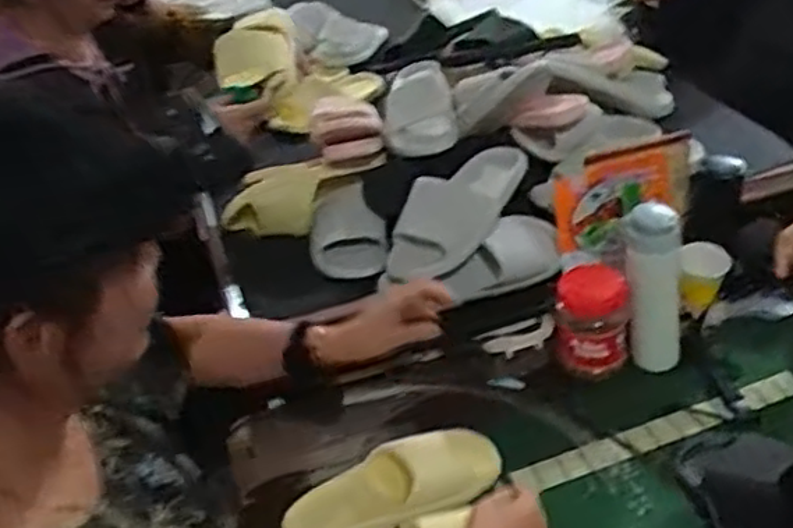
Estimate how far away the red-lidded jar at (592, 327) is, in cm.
110.4
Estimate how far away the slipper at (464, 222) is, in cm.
115.3
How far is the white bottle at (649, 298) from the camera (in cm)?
106.8
